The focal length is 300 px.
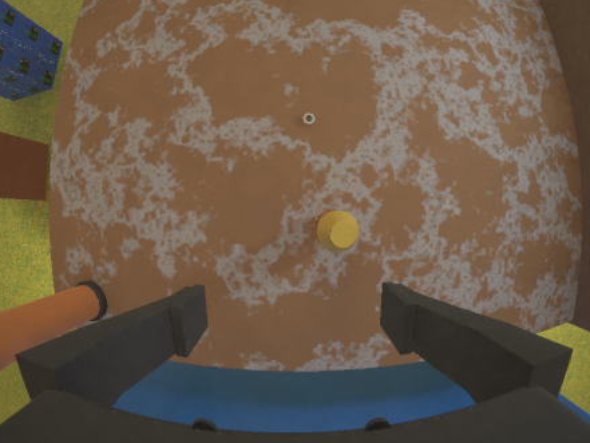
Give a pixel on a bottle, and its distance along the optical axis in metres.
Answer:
[339,230], 0.350 metres

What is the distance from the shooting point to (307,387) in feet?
2.691

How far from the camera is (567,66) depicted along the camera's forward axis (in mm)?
458

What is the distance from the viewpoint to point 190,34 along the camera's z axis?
508 millimetres

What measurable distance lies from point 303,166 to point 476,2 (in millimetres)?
593

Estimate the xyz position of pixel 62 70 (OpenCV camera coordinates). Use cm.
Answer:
(-134.8, -82.6, 120.0)

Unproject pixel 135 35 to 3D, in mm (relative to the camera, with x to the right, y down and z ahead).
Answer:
(-358, -405, 512)

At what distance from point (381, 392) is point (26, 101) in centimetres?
230.6

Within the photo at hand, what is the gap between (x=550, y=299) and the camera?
512mm

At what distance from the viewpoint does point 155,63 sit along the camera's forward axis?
514 mm

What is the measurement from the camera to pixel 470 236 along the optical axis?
512mm

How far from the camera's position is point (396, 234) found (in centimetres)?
51.6

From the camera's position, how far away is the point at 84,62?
518mm
